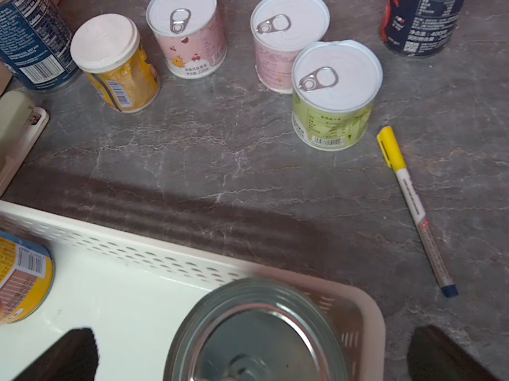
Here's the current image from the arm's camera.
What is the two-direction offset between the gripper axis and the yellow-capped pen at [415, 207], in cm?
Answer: 13.8 to the right; 7.3 down
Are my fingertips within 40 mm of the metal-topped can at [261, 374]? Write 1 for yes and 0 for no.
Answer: 0
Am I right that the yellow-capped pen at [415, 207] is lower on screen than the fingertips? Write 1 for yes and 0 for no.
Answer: 0
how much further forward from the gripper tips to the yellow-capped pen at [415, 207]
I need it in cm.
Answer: 17.2
